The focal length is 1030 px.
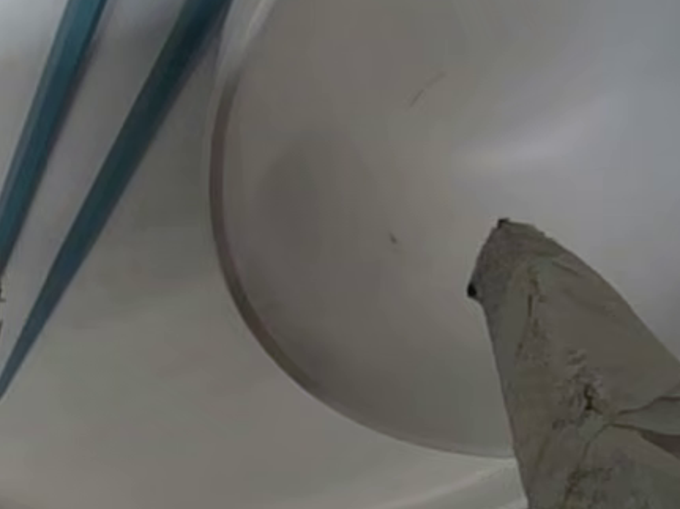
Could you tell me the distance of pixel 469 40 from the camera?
0.208 meters

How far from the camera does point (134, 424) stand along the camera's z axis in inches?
9.93

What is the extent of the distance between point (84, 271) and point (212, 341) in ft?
0.118

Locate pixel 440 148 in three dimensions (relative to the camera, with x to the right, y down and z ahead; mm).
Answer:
(19, -21, 217)

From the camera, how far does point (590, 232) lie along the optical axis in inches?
8.49

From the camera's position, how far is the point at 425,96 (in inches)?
8.35

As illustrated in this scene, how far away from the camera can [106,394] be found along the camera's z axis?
0.246 meters

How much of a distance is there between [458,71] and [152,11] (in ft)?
0.199

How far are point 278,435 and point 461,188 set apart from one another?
0.082 m

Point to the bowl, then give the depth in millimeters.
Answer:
(638,21), 205 millimeters

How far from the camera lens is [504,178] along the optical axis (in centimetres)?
22.0

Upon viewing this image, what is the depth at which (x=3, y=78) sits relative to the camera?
0.198 metres

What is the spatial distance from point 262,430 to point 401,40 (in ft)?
0.347

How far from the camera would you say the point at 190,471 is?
10.35 inches

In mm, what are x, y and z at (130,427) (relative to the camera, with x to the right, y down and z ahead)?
(-53, 44, 253)
